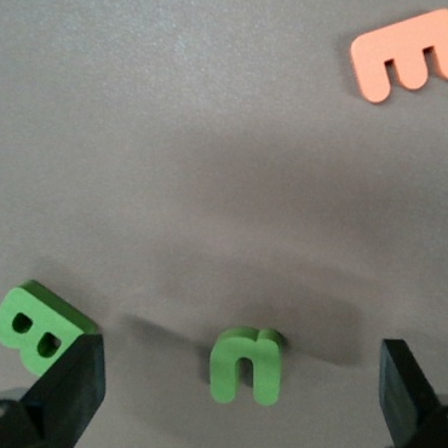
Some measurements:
<question>A tool is carried from the green letter @ (237, 344) straight over to the orange letter @ (398, 44). Does it head left or right in the picture?
a. left
b. right</question>
<answer>b.</answer>
<question>If the orange letter @ (398, 44) and the green letter @ (237, 344) swapped places, which one would move leftward in the picture, the green letter @ (237, 344) or the orange letter @ (398, 44)?
a. the orange letter
b. the green letter</question>
<answer>a.</answer>
